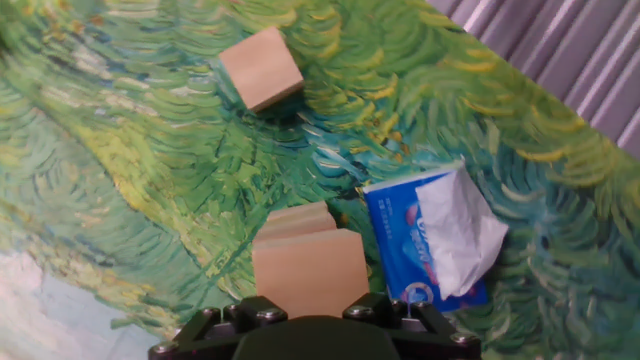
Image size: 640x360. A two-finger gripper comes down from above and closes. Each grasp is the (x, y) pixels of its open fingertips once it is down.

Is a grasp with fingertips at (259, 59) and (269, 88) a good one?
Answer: No

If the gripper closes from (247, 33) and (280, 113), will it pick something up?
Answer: Yes

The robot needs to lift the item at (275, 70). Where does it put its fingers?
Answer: [[228, 92], [299, 55]]

